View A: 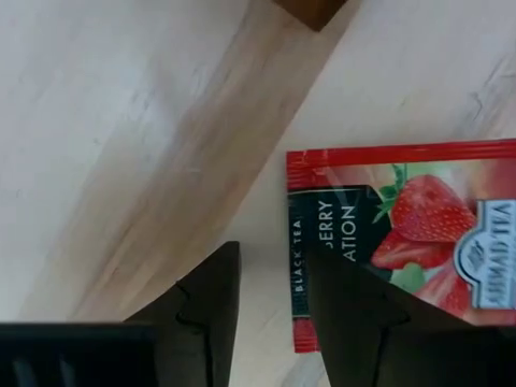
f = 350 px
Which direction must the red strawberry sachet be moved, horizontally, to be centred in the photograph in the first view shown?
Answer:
left
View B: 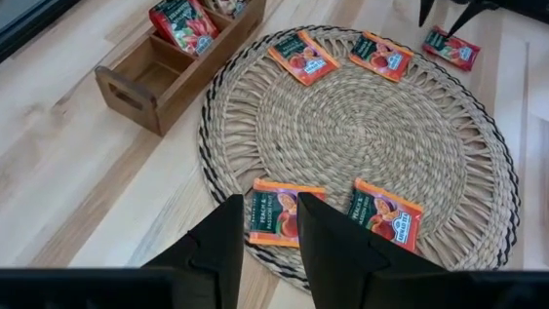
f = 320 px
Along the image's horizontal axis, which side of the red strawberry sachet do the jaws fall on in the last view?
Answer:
right
